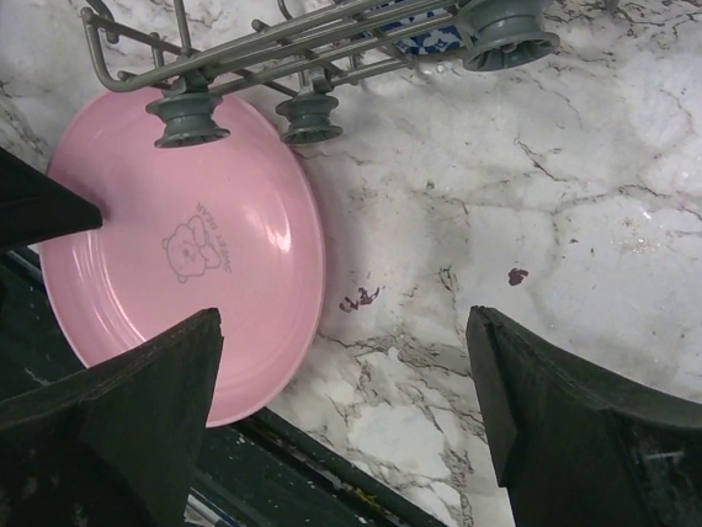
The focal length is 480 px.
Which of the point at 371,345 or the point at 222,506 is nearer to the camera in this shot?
the point at 371,345

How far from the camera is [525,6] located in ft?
0.45

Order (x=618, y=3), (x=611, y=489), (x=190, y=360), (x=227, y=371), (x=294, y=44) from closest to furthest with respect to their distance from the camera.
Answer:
(x=611, y=489), (x=190, y=360), (x=294, y=44), (x=618, y=3), (x=227, y=371)

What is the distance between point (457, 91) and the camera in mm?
227

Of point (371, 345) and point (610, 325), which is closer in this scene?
point (610, 325)

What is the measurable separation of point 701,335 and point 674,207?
57 mm

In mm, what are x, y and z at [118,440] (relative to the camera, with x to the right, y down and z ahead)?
(-43, 32, 90)

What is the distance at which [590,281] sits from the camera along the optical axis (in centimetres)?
21.7

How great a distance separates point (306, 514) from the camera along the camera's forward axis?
29.7 cm

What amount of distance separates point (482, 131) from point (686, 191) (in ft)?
0.30

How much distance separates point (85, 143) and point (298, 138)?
0.15m

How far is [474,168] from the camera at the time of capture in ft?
0.75

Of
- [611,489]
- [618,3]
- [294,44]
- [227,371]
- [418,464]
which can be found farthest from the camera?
[227,371]

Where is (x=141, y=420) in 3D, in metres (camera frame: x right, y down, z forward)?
(-0.042, 0.032, 0.098)

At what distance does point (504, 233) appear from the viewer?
22.9 centimetres

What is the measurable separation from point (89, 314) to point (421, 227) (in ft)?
0.74

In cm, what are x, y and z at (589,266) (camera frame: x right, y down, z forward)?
(10.9, 0.1, 21.6)

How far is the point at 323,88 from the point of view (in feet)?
0.72

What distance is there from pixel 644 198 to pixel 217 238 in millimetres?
225

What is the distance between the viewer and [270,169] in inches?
10.60

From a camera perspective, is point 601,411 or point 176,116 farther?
point 176,116

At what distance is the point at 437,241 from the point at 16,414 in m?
0.20

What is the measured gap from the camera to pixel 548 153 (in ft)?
0.71
